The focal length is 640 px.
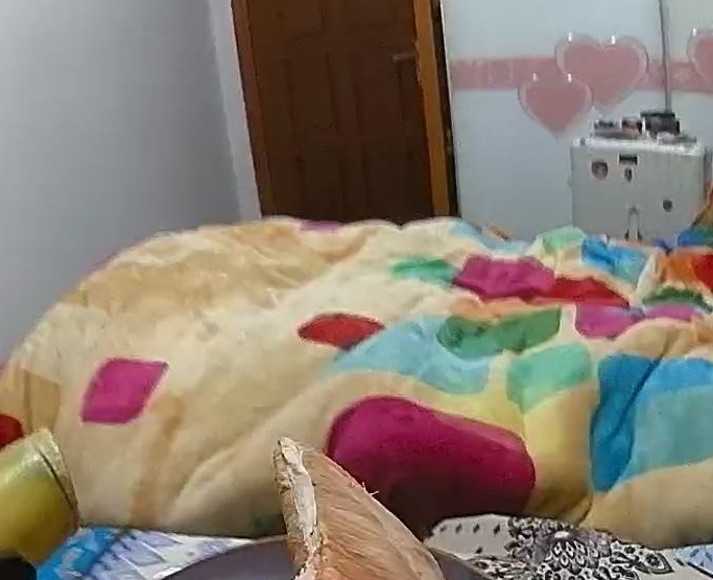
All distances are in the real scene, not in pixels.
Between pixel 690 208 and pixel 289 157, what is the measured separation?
1.782 meters

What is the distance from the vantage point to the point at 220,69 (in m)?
2.771

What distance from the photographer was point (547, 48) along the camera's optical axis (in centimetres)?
185.5

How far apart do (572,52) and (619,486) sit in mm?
1721

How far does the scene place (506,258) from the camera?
98.5 centimetres

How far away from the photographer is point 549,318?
658 millimetres

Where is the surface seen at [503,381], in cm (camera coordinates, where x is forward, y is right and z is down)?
(53.6, 12.5, 7.6)

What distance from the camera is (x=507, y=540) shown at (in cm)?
31.0

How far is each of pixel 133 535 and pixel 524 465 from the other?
267mm

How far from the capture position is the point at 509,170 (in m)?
2.000

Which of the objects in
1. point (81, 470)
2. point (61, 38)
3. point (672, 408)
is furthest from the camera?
point (61, 38)

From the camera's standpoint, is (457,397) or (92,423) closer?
(457,397)

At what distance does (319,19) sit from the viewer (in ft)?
8.496

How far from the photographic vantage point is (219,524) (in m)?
0.483

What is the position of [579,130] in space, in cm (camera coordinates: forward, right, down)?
(189.5, 67.5, -52.3)

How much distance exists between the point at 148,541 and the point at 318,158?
100.53 inches

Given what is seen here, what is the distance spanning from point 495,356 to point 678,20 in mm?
1655

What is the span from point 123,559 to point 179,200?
7.418 ft

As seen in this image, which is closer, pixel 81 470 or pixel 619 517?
pixel 619 517

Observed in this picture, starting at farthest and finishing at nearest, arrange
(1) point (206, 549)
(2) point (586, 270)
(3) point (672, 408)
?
(2) point (586, 270), (3) point (672, 408), (1) point (206, 549)

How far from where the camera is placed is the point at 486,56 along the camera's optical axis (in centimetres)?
192.5

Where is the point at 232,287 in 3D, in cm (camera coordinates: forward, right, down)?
(81.2, -15.6, -0.6)
